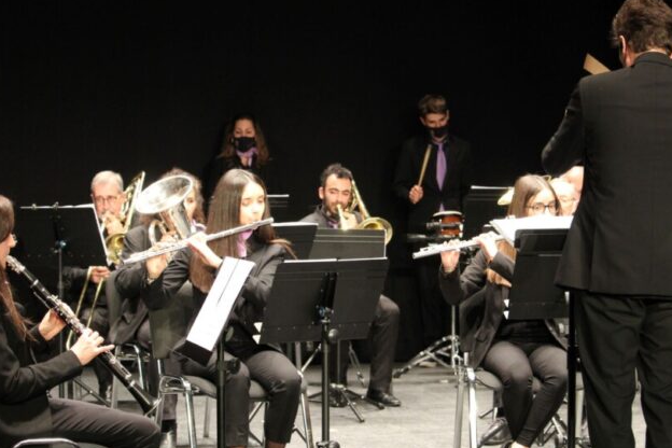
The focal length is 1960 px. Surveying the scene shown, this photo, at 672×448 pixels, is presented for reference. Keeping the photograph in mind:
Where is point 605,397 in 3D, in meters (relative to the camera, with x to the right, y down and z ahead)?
(0.77, 0.50, 5.59)

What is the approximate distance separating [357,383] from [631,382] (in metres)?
7.14

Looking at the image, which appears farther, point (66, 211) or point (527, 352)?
point (66, 211)

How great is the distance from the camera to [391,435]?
9.95m

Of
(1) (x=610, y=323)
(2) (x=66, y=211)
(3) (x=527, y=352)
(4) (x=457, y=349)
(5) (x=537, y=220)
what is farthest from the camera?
(4) (x=457, y=349)

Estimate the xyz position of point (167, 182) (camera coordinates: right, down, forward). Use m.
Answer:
(-0.72, -0.18, 8.37)

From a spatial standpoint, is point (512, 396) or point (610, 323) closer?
point (610, 323)

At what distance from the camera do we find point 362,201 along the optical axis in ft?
44.7

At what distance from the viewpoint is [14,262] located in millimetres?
6601

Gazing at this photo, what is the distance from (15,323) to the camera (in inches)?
239

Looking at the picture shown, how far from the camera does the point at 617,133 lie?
18.2 feet

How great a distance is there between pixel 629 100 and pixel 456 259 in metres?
3.01

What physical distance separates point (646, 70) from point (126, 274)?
13.5ft

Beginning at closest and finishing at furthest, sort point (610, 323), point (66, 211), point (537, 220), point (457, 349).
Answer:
point (610, 323) → point (537, 220) → point (66, 211) → point (457, 349)

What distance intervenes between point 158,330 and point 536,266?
206cm

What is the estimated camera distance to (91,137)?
13.5m

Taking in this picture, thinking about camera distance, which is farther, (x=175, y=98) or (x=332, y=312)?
(x=175, y=98)

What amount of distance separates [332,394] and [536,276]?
4298mm

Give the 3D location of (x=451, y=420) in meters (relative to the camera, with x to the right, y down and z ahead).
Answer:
(0.63, 1.06, 10.57)

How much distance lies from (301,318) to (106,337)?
3.96 m

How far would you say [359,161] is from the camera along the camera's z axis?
1436 cm

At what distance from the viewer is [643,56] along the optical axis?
18.3ft

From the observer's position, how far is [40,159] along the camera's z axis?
523 inches
